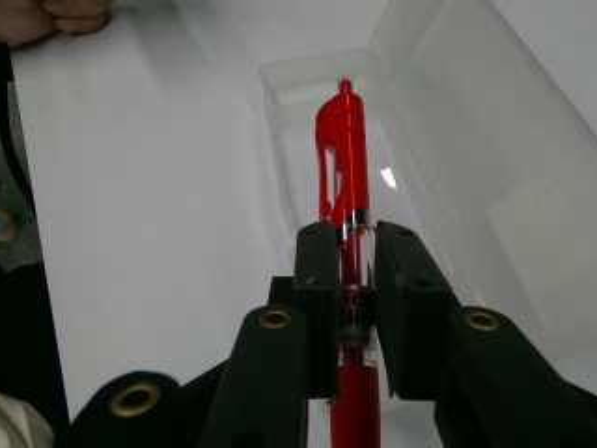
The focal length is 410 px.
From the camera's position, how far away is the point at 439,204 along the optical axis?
207 mm

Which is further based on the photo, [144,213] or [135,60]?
[135,60]

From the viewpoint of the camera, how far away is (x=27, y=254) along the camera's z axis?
1.106 meters

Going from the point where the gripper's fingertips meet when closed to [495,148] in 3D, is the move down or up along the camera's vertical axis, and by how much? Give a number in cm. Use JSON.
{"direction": "up", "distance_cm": 3.8}

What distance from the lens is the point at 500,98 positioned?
16.0 cm

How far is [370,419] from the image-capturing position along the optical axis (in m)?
0.078

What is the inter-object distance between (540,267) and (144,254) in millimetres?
185

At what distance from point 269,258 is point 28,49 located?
0.291 metres

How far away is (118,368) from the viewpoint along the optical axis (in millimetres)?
187

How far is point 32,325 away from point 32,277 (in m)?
0.051

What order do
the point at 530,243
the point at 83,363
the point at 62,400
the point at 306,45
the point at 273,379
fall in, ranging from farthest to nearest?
1. the point at 306,45
2. the point at 62,400
3. the point at 83,363
4. the point at 530,243
5. the point at 273,379

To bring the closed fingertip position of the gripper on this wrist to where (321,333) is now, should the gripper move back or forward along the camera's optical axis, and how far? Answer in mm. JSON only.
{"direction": "back", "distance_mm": 41}

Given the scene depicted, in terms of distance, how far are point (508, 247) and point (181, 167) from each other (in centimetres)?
18.5

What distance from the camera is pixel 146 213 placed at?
23.4cm

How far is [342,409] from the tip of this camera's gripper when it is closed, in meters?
0.045

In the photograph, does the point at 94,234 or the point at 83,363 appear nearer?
the point at 83,363

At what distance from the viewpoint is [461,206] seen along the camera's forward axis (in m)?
0.185

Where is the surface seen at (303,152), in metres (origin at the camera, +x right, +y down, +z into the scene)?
(0.003, -0.043, 0.246)

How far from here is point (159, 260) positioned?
0.709 feet

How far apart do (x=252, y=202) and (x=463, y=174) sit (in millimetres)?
112

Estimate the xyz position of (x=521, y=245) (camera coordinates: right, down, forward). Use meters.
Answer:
(0.084, 0.008, 0.150)

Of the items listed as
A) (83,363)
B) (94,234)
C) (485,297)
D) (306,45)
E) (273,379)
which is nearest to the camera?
(273,379)

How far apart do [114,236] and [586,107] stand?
0.951ft

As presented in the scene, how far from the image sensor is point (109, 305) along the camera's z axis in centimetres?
20.5

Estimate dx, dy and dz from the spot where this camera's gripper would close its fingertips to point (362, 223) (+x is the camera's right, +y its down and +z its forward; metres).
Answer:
(0.002, -0.007, -0.017)

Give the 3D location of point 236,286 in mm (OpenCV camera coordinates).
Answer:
(-31, 31, 203)

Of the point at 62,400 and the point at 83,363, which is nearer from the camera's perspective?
the point at 83,363
